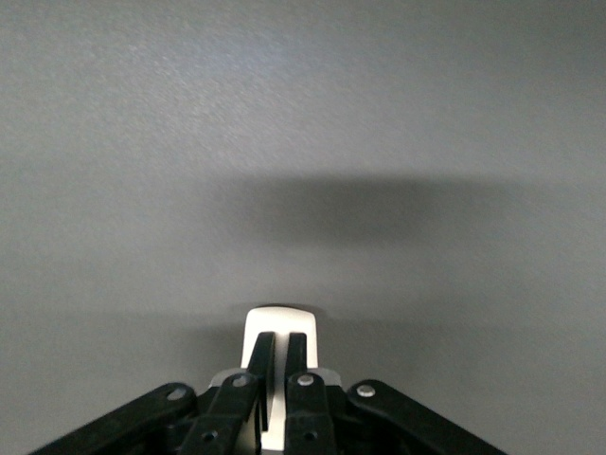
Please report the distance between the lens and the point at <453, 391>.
approx. 18.5 cm
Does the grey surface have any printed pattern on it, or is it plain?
Plain, with no printed pattern
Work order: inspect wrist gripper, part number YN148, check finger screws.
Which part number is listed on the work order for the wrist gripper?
The part number listed is YN148.
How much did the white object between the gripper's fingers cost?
The photo doesn't show its price, so I can't tell.
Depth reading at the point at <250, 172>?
approx. 16.1 cm
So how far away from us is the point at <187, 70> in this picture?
approx. 15.2 cm
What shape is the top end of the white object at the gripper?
Its top end is roughly rectangular with rounded corners.
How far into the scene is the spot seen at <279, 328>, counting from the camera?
approx. 16.2 cm
